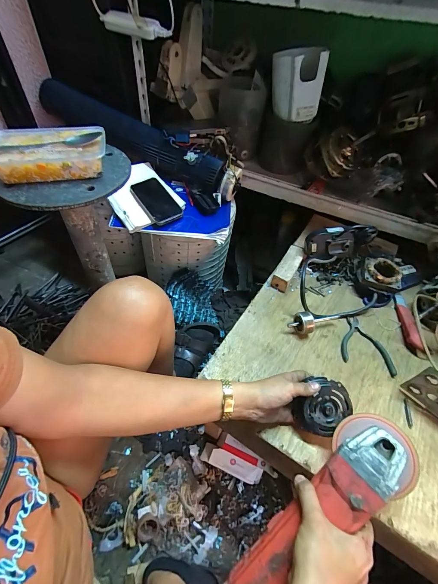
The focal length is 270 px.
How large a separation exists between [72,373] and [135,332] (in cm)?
8.6

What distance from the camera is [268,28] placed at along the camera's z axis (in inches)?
23.62

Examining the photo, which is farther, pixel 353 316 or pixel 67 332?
pixel 353 316

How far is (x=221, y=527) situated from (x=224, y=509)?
0.03m

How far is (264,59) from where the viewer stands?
30.28 inches

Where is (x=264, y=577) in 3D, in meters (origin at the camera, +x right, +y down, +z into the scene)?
(0.049, 0.312, 0.299)

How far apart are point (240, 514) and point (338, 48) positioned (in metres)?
1.13

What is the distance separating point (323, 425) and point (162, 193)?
62.6 cm

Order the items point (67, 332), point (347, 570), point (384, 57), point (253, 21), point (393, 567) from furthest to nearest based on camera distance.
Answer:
1. point (384, 57)
2. point (253, 21)
3. point (393, 567)
4. point (67, 332)
5. point (347, 570)

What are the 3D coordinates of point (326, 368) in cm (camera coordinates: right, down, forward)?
(19.9, 14.2, 51.2)

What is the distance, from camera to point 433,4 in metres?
0.44

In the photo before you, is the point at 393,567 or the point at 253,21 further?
the point at 253,21

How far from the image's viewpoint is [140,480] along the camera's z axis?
643 mm

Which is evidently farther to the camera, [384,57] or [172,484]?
[384,57]

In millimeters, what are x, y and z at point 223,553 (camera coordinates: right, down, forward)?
(8, 553, 574)

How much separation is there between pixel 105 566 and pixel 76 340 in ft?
1.77

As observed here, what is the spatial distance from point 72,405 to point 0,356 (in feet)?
0.35

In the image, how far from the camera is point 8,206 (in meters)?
1.01

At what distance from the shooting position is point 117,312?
353 millimetres

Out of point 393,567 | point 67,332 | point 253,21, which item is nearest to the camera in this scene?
point 67,332

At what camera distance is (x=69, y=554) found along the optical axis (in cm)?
30.3

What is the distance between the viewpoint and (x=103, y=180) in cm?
42.8

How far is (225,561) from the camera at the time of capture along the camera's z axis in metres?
0.57
